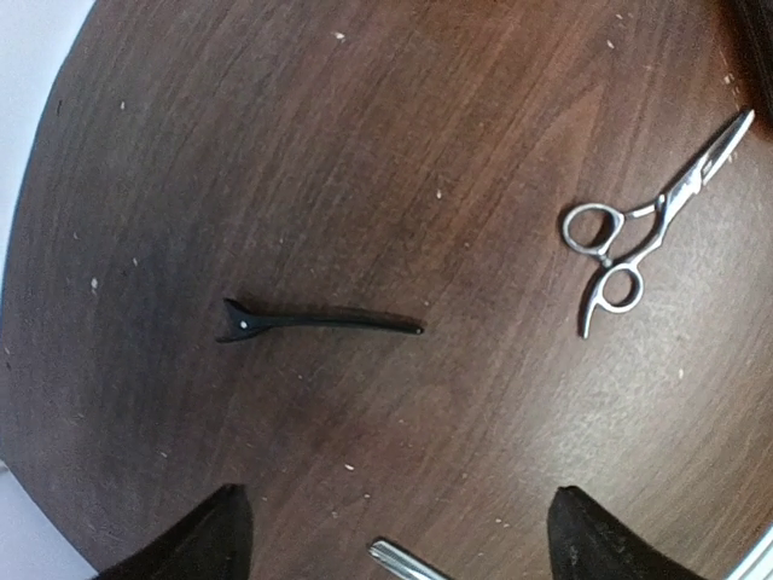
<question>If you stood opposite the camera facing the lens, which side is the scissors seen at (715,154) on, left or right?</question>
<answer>left</answer>
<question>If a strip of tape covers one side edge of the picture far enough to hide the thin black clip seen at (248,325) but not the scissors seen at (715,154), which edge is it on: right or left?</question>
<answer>left</answer>
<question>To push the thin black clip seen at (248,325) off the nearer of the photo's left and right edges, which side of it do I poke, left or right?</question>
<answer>right</answer>
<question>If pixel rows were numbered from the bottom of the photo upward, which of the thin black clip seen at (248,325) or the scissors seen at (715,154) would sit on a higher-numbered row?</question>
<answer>the scissors</answer>
